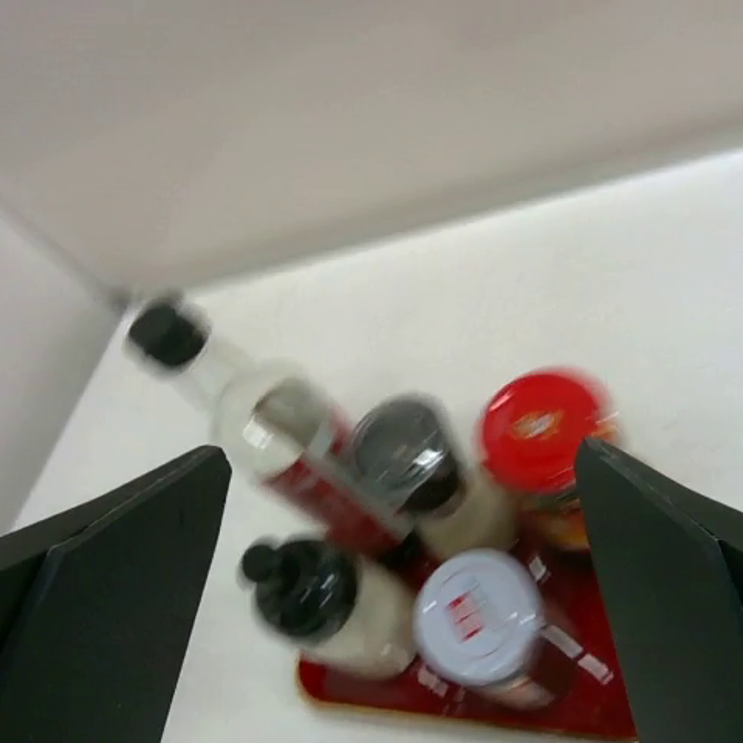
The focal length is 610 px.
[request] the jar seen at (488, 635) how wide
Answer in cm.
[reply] approximately 6.0 centimeters
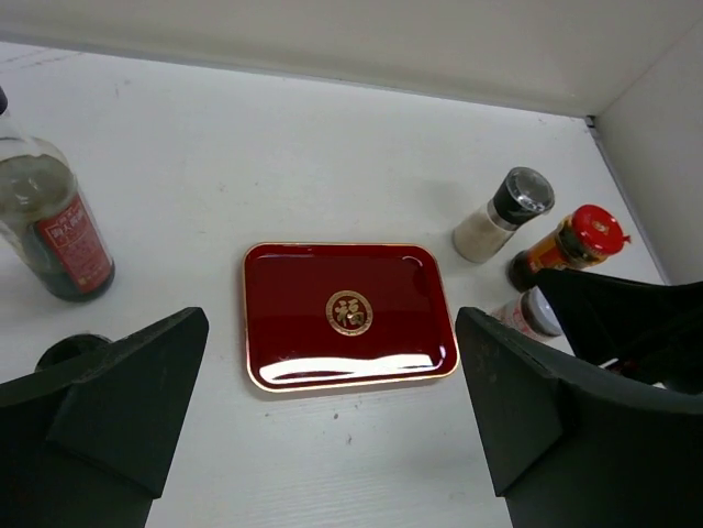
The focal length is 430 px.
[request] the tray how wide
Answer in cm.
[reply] approximately 16.6 centimeters
